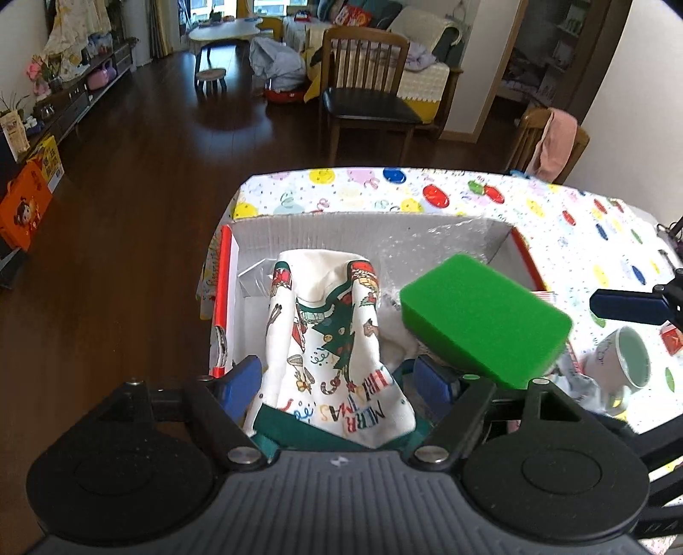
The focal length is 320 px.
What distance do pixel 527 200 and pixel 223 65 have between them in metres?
3.361

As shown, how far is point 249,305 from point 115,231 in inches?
55.43

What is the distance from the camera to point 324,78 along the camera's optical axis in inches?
53.65

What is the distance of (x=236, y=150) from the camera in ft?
5.595

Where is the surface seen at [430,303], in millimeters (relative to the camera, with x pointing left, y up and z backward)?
(-59, -11, -201)

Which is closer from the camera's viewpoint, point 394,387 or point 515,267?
point 394,387

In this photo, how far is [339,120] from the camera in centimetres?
122.8

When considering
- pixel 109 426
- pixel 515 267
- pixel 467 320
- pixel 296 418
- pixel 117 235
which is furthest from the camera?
pixel 117 235

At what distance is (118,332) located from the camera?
1.005m

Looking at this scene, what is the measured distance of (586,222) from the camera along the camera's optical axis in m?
0.505

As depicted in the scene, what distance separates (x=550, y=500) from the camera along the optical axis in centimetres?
3.6

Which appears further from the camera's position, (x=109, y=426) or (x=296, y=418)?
(x=296, y=418)

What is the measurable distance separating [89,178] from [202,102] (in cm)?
110.5

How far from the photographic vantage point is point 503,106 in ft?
8.746

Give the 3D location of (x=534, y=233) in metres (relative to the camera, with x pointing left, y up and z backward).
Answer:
(-0.321, 0.087, -0.450)

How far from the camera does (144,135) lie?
1763 millimetres

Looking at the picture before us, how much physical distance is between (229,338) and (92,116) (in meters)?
3.184

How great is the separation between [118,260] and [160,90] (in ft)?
7.064

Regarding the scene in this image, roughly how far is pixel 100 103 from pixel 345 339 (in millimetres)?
3527

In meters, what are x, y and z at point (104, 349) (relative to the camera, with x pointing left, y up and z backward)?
(0.882, -0.239, -0.958)

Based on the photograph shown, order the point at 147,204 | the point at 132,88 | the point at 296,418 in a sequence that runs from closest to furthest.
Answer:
1. the point at 296,418
2. the point at 147,204
3. the point at 132,88

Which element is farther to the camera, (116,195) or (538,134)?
(116,195)

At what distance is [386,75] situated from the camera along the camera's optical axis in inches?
55.22
